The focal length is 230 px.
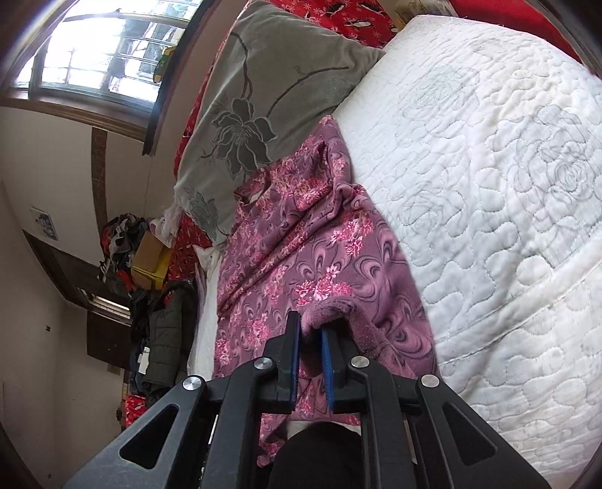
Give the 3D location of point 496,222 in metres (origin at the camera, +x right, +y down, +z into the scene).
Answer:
(0.119, -0.021, 0.103)

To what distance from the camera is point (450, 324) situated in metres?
0.12

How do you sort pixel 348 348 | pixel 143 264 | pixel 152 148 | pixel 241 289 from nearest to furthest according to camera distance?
1. pixel 348 348
2. pixel 241 289
3. pixel 152 148
4. pixel 143 264

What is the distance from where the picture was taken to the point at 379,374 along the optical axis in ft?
0.22

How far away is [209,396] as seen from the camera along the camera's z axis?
62 millimetres

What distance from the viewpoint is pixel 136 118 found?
27.28 inches

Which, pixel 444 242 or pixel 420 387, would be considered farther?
pixel 444 242

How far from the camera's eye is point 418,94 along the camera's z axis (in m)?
0.18

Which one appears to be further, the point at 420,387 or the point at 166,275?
the point at 166,275

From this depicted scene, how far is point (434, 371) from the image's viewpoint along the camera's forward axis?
112mm

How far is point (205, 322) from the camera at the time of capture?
69.1 centimetres

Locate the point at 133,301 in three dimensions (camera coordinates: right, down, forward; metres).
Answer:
(-0.976, 0.264, 1.040)

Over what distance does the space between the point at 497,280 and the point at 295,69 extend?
42.1 cm

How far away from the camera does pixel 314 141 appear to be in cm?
33.0

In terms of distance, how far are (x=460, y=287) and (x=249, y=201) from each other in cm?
45.7

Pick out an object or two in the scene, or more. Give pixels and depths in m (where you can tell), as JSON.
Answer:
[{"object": "white quilted bed", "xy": [508, 188]}, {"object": "grey flowered pillow", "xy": [271, 94], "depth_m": 0.351}]

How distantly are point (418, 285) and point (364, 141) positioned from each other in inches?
7.46

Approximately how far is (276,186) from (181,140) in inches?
17.02
